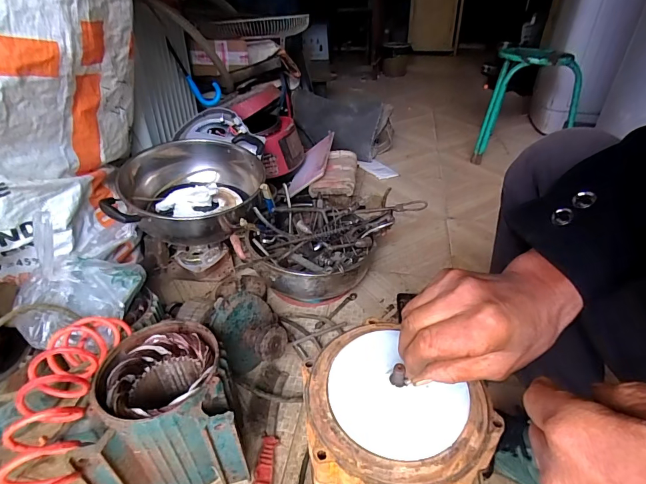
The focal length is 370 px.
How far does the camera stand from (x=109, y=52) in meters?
0.73

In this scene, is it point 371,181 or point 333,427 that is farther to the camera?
point 371,181

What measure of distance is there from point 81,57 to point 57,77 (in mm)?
58

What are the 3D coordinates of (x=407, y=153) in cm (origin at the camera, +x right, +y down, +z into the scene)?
(38.1, -39.9, 167.5)

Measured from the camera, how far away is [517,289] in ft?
0.92

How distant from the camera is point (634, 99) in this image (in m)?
1.05

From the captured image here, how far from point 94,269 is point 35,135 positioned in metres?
0.26

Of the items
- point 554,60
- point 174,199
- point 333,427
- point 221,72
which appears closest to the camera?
point 333,427

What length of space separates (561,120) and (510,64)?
1.770 feet

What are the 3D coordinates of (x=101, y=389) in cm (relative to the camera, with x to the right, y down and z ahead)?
(-30.8, 20.4, 53.1)

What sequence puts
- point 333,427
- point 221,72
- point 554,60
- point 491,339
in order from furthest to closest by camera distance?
point 554,60 → point 221,72 → point 333,427 → point 491,339

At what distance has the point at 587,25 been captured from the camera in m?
1.40

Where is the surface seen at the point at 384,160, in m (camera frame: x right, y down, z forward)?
(0.267, -0.354, 1.609)

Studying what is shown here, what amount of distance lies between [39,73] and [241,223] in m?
0.43

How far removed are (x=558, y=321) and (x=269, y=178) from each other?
1117 millimetres

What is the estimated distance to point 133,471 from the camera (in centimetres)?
52.0

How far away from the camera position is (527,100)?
2354 mm

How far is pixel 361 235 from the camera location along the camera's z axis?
36.77 inches

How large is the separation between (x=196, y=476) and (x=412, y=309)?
0.47 meters

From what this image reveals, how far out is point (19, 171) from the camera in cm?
67.5

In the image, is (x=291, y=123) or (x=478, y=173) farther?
(x=478, y=173)

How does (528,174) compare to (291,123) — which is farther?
(291,123)

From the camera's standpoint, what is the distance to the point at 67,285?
66.8cm
